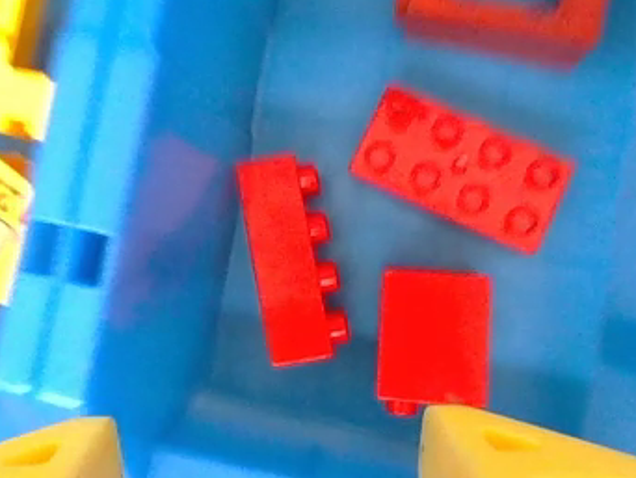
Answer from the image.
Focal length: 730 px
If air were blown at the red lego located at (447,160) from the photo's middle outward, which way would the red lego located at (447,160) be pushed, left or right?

right

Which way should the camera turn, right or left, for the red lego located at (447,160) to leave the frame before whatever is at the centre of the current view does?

left

